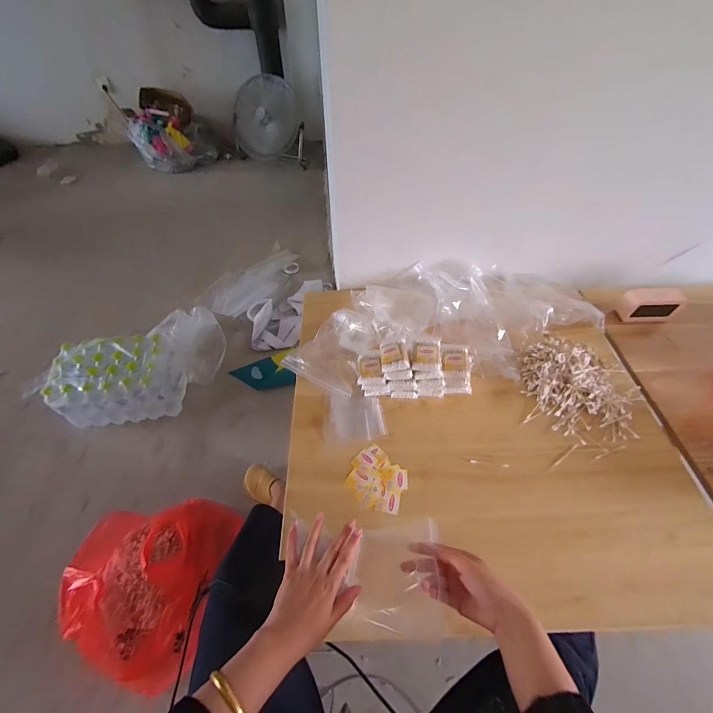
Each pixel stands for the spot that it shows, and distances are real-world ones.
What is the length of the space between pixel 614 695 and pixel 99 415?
5.817 feet

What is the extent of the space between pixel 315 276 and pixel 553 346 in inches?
53.01

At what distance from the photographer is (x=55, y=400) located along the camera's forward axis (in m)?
1.14

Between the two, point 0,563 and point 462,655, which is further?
point 0,563

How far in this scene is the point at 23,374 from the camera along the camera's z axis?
1.41 meters

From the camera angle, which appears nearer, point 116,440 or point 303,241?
point 116,440

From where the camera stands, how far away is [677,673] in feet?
2.76

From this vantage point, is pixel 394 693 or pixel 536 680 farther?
pixel 394 693

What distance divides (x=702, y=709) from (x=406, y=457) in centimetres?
103.4

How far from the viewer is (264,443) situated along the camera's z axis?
122.6cm

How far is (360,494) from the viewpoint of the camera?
622mm

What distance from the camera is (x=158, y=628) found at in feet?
2.37

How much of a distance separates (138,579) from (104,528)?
0.16 m

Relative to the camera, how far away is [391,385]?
70.6cm

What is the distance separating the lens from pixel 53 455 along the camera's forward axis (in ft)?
3.92

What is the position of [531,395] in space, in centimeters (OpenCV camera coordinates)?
(39.4, 8.8, 73.7)

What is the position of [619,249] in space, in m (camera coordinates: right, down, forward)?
(0.892, -0.362, 1.107)

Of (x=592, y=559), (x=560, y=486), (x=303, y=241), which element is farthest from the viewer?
(x=303, y=241)

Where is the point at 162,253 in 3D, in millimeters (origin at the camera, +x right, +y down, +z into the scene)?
(-1100, -585, 1850)

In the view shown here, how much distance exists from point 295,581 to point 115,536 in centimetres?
72.8

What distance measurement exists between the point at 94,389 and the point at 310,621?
111.0 centimetres

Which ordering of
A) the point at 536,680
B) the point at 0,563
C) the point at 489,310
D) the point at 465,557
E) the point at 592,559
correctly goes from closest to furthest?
the point at 536,680 < the point at 465,557 < the point at 592,559 < the point at 489,310 < the point at 0,563

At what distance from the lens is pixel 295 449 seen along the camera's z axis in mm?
676
